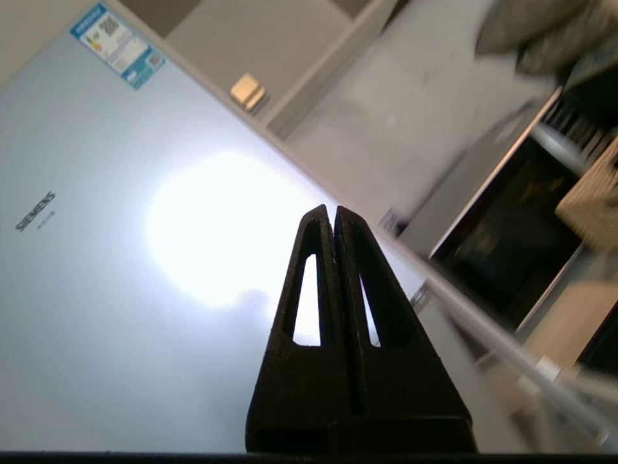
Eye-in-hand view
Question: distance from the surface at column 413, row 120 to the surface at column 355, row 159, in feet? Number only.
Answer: 0.8

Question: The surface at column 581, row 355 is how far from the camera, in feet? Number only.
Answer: 2.6

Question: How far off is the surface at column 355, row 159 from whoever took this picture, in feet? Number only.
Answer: 4.7

